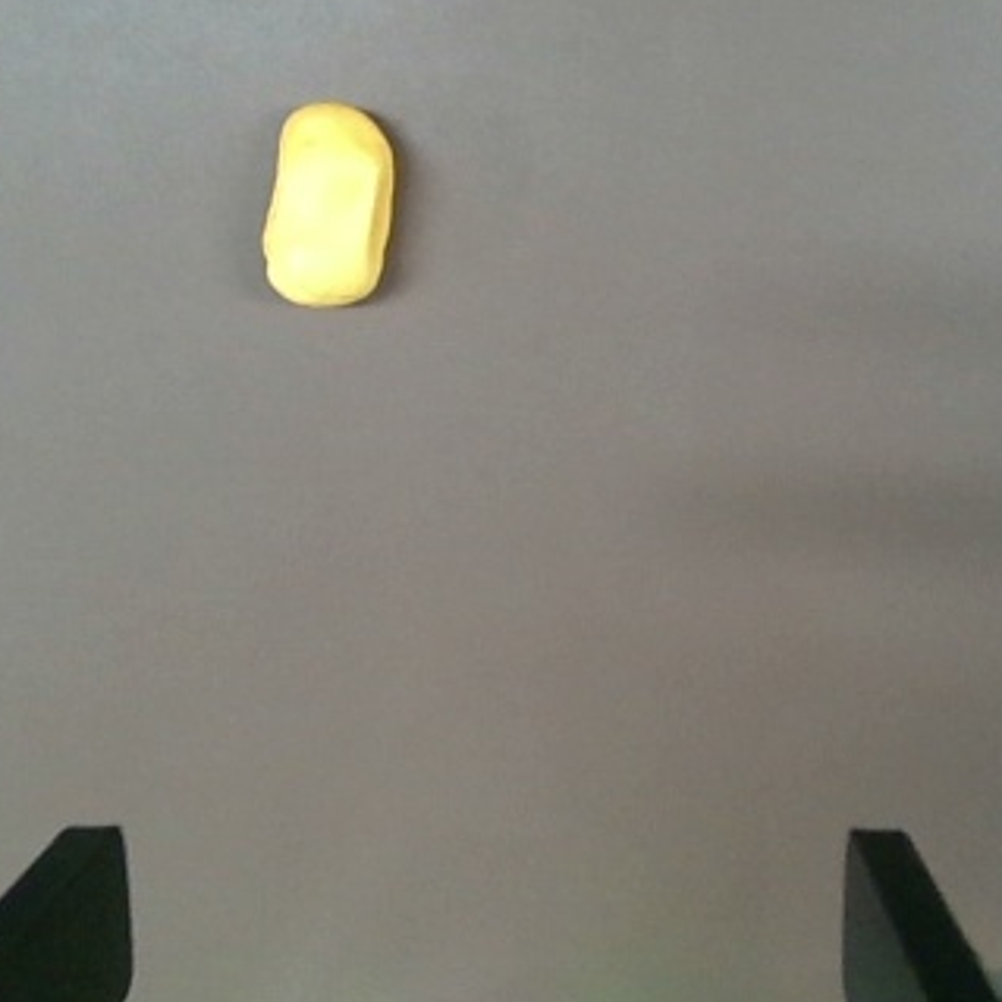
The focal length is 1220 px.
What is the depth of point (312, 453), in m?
0.623
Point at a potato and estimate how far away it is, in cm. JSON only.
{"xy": [328, 205], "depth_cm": 54.3}
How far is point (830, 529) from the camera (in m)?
0.622
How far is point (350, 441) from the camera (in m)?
0.621
